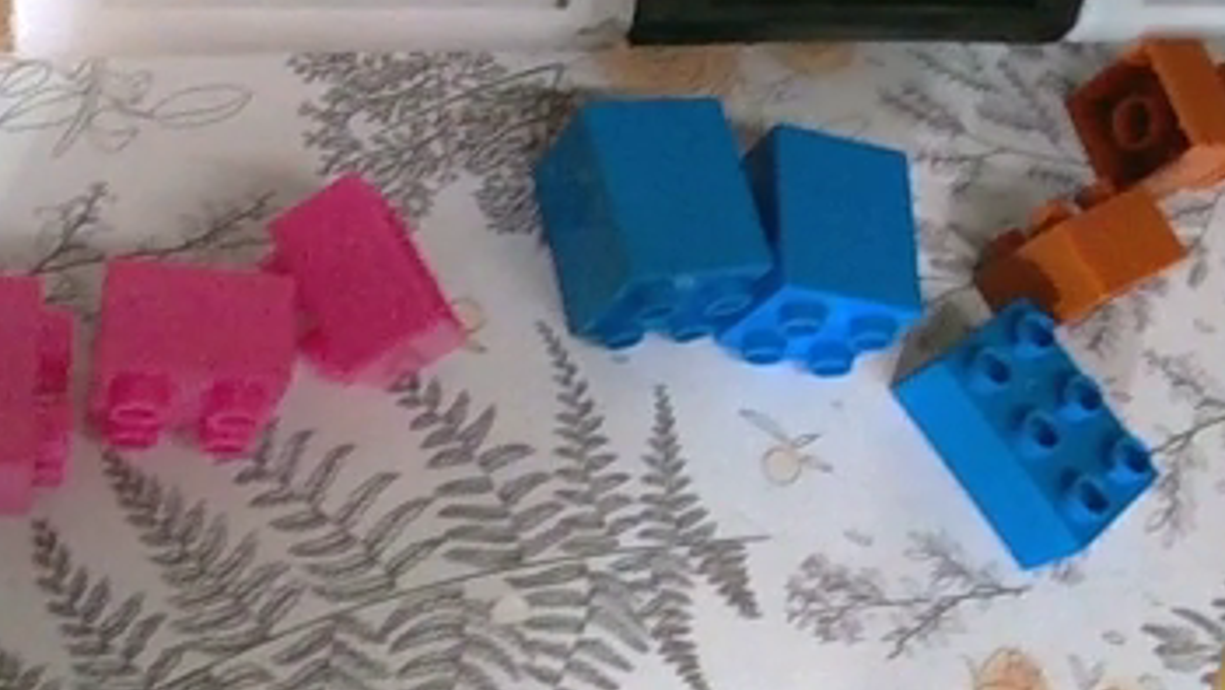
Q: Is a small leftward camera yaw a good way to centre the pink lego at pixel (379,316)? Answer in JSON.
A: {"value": "yes"}
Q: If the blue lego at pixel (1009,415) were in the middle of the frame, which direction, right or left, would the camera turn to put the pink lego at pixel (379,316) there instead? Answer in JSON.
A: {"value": "left"}
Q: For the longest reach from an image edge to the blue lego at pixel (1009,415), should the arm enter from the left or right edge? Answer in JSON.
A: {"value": "left"}
